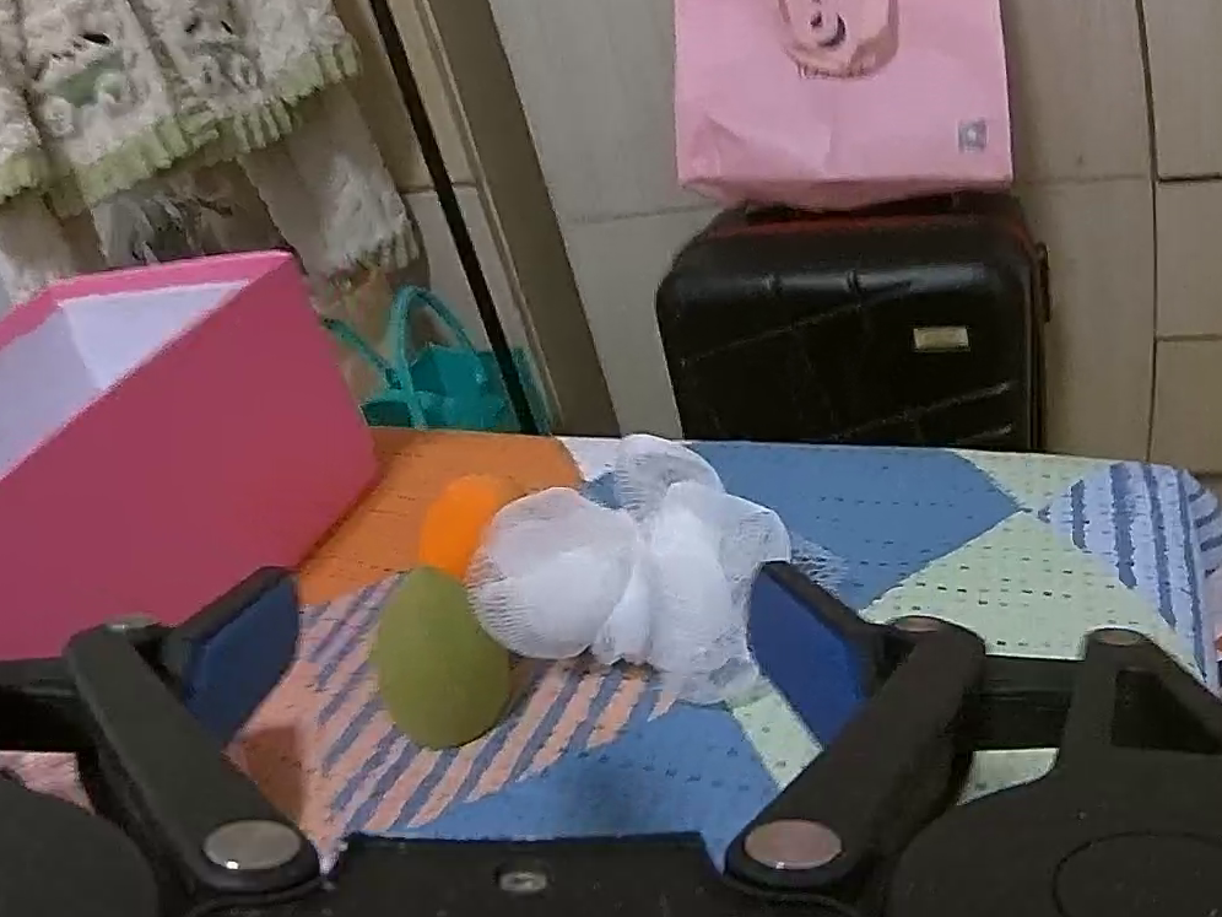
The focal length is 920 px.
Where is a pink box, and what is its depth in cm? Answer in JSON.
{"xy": [144, 458], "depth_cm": 29.5}
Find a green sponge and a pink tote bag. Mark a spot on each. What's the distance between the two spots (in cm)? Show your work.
Green sponge: pixel (441, 667), depth: about 24.8 cm
Pink tote bag: pixel (843, 50), depth: about 73.5 cm
Gap in the image plane: about 48.0 cm
Depth gap = 73.5 - 24.8 = 48.7 cm
Distance = sqrt(gap in the image plane^2 + depth gap^2) = sqrt(48.0^2 + 48.7^2) = 68.4 cm
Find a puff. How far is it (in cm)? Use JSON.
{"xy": [622, 581], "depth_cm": 24.0}
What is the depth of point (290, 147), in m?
1.238
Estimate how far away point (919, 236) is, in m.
0.737
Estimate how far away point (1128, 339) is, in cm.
84.6
